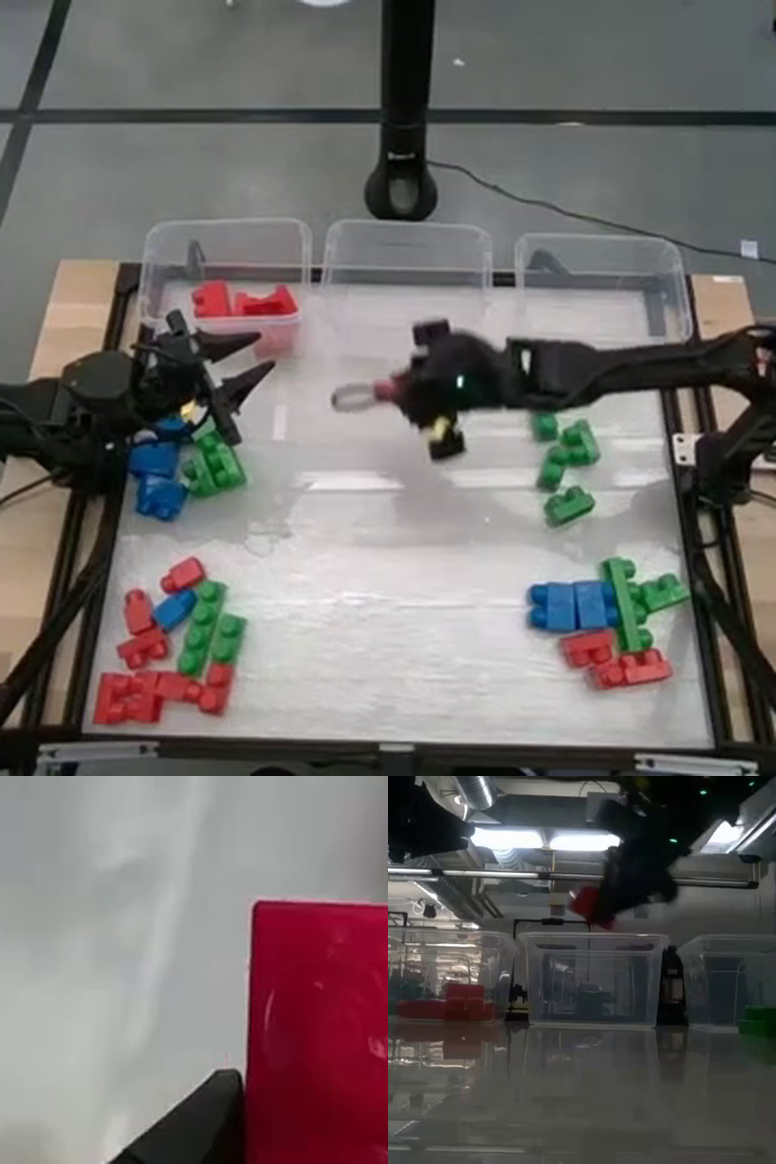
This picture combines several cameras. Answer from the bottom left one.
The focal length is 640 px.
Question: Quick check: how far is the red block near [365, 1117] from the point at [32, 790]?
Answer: From the red block near [365, 1117] to the point at [32, 790] it is 9.2 in.

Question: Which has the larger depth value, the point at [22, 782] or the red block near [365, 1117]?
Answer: Out of the point at [22, 782] and the red block near [365, 1117], the one further from the camera is the point at [22, 782].

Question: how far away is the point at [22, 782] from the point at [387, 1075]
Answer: The Euclidean distance from the point at [387, 1075] to the point at [22, 782] measures 9.3 in.

